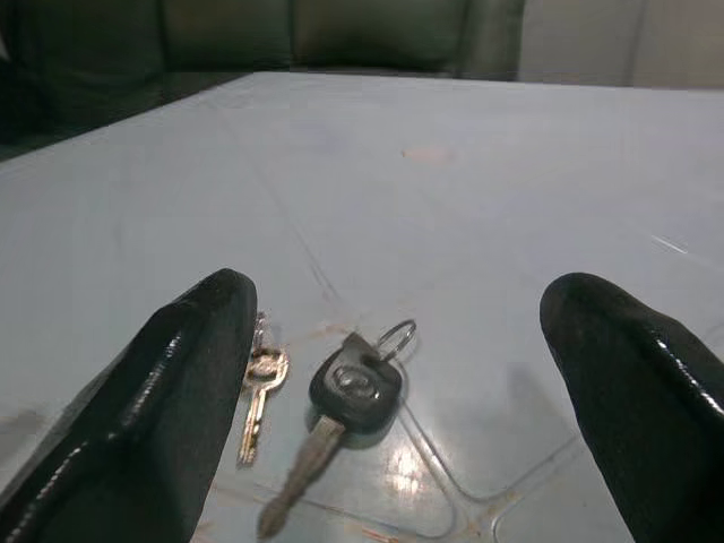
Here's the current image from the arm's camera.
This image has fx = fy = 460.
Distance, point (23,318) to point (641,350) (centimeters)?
That's roughly 26.4 cm.
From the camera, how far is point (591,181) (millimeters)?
Its depth is about 379 mm.
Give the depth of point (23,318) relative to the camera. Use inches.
Roughly 8.9 in from the viewpoint.
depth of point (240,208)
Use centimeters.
That's 33.5 cm.
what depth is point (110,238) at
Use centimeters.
Its depth is about 29.7 cm.
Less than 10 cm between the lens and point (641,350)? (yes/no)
Yes
